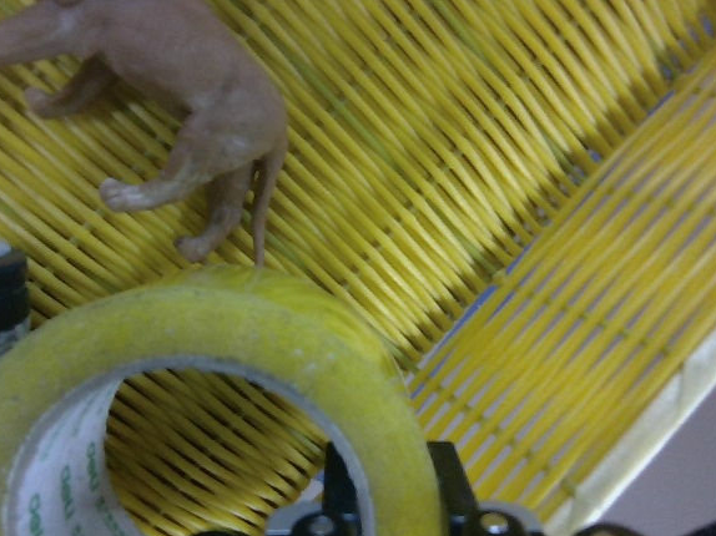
Of the spot at [70, 297] and the spot at [589, 479], the camera is closer to the spot at [589, 479].
Relative to the camera, the spot at [140, 496] sits at a depth of 193 mm.
The picture puts the spot at [429, 302] at a depth of 200 mm.
Looking through the camera, the spot at [307, 249] is about 187 mm away.
